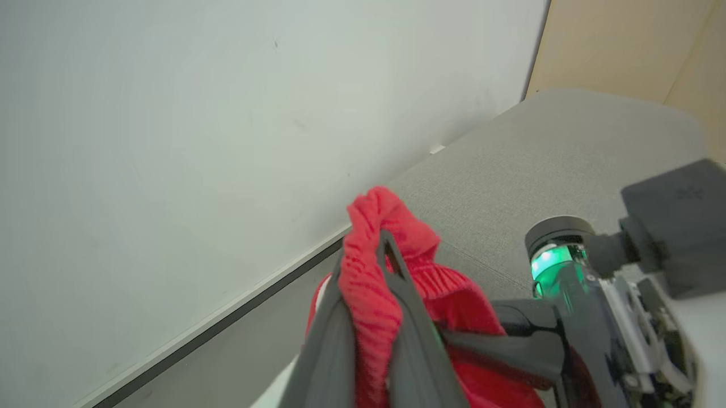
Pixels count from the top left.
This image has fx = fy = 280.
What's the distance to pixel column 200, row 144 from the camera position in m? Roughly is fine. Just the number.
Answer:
0.51
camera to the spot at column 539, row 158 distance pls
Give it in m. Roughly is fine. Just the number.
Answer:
0.61
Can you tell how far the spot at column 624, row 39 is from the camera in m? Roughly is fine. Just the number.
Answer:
0.92
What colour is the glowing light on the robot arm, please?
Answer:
The glowing light is green.
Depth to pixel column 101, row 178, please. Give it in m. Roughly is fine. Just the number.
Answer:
0.42
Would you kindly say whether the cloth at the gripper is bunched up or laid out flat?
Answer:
The cloth is bunched up.
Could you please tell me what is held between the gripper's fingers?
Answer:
A red piece of fabric
